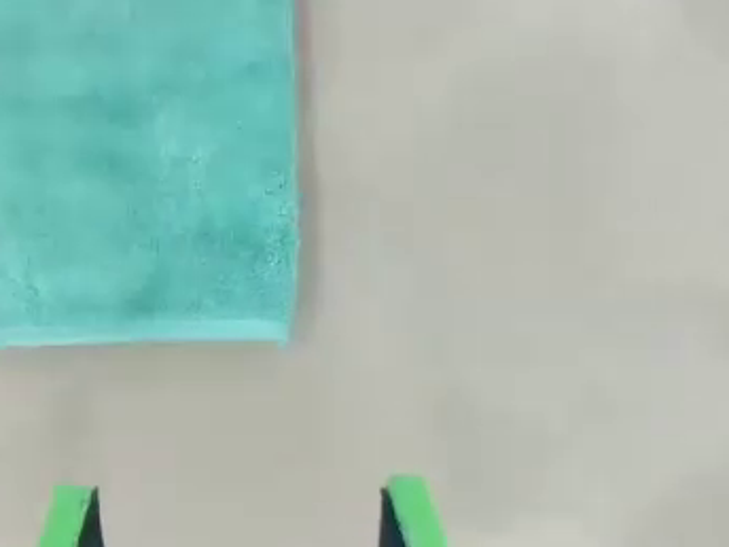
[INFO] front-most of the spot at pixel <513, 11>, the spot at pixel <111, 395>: spot at pixel <111, 395>
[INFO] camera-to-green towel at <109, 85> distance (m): 0.33
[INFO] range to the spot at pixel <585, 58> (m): 0.39
